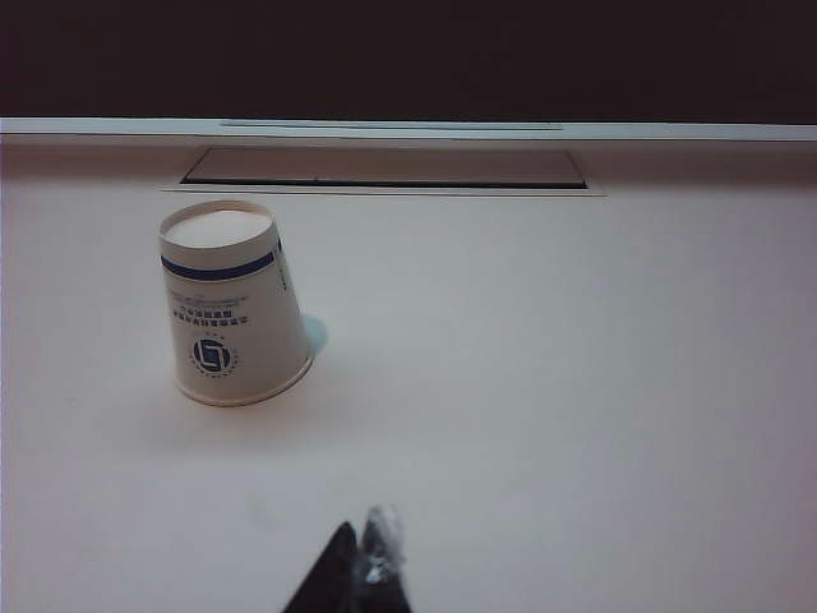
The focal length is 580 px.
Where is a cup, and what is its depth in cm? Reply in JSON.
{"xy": [232, 305], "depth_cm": 27.7}
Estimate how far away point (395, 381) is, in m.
0.32
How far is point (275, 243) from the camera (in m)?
0.28
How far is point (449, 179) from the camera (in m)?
0.56
